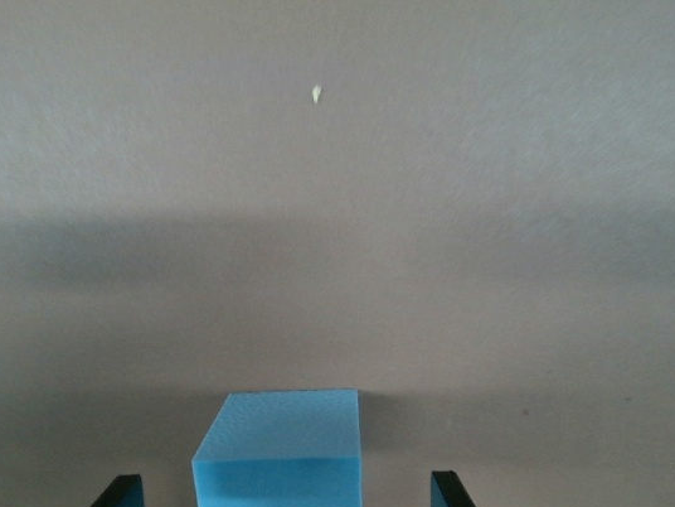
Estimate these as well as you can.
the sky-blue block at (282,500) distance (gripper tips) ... 0.7 cm.
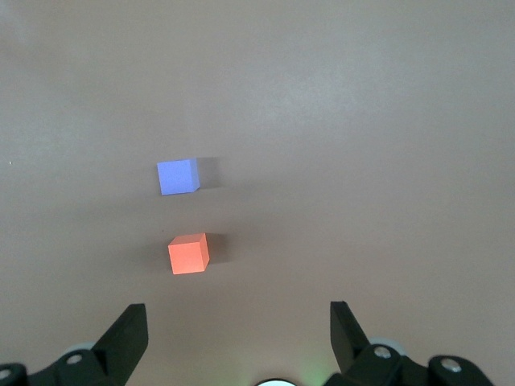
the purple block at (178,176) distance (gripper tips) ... 43.3 cm.
